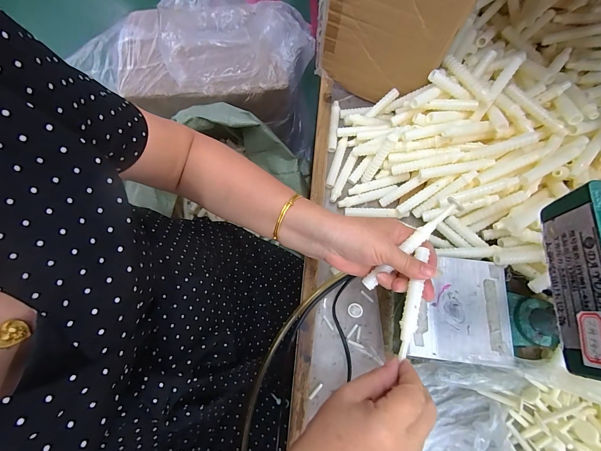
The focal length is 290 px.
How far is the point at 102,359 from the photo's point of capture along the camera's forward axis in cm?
17.6

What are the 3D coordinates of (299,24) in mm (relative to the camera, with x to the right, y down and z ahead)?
(-2, -552, 798)

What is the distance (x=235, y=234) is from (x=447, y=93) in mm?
376

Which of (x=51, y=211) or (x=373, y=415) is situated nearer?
(x=51, y=211)

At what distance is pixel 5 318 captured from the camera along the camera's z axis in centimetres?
17.3

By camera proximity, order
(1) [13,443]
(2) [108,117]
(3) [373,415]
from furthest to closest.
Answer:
1. (2) [108,117]
2. (3) [373,415]
3. (1) [13,443]

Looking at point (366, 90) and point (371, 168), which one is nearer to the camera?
point (371, 168)

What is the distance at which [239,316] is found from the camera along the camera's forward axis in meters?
0.398

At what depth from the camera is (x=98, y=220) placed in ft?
0.604

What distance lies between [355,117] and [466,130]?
15.6cm

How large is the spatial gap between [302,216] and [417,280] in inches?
5.12

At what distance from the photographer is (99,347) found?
0.569 ft

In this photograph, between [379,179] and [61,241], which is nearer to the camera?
[61,241]

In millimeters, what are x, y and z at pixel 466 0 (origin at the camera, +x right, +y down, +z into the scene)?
(181, -245, 317)

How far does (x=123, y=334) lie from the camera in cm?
18.8

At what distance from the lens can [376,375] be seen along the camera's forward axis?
0.248 meters

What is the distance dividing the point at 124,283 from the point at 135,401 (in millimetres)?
149

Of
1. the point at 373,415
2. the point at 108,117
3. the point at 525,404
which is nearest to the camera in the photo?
the point at 373,415

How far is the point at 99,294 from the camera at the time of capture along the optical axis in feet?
0.580

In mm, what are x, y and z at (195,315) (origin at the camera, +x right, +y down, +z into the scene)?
(-114, 97, 315)

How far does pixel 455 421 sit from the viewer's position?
0.333 m

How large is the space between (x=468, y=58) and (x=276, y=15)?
55.7 cm

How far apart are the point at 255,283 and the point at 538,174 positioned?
411 mm
